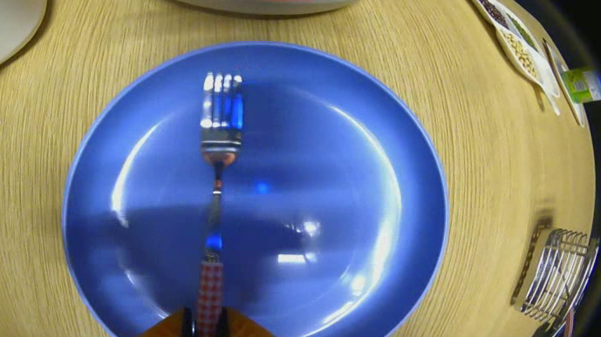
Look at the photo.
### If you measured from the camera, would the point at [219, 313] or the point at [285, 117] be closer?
The point at [219, 313]

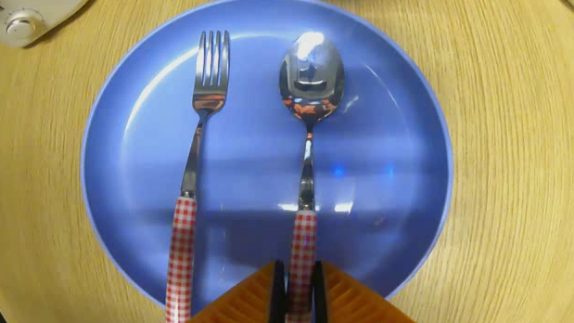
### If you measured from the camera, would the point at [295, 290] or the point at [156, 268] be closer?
The point at [295, 290]

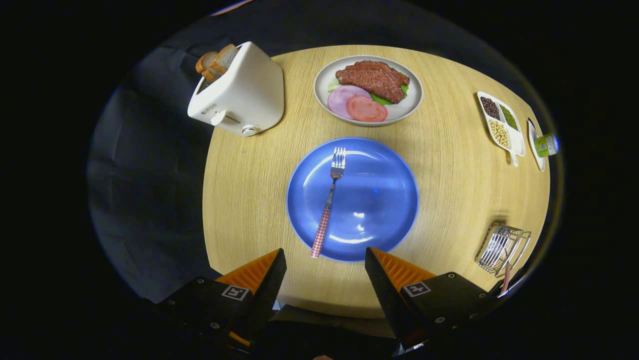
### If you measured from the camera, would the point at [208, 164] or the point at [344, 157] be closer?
The point at [344, 157]

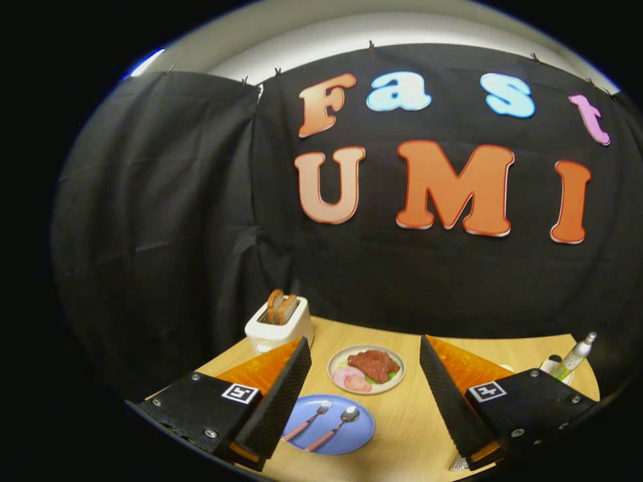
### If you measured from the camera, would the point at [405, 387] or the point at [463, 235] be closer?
The point at [405, 387]

